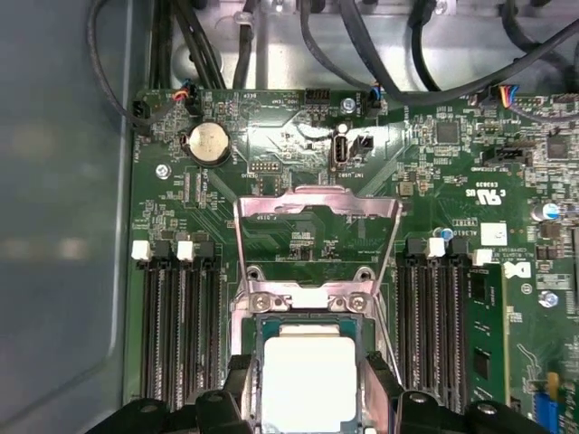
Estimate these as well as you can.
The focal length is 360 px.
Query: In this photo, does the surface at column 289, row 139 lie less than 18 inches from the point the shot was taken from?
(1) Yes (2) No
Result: (1)
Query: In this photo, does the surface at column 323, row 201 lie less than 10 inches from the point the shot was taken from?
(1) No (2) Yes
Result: (2)
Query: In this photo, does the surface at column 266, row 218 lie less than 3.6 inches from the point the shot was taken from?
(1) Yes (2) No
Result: (2)
